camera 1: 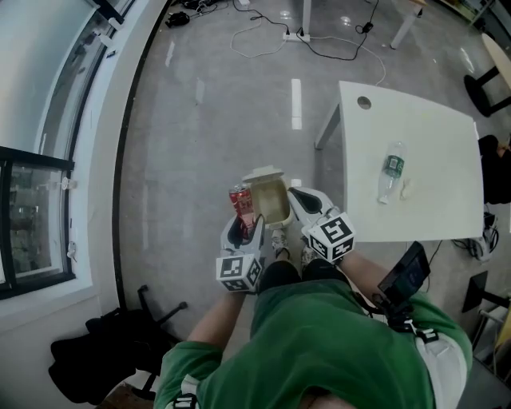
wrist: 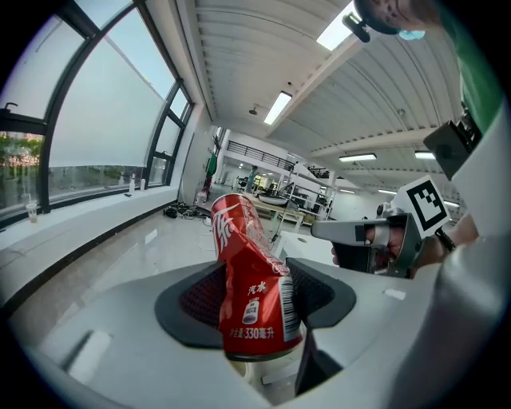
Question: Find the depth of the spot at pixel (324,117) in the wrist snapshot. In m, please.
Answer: That's 2.08 metres.

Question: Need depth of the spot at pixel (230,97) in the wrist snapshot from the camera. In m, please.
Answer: Maybe 2.28 metres.

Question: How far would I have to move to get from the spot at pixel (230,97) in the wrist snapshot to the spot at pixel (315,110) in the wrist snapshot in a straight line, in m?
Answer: Somewhere around 1.95 metres.

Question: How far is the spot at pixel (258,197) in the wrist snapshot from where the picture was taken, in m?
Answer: About 1.98 metres.

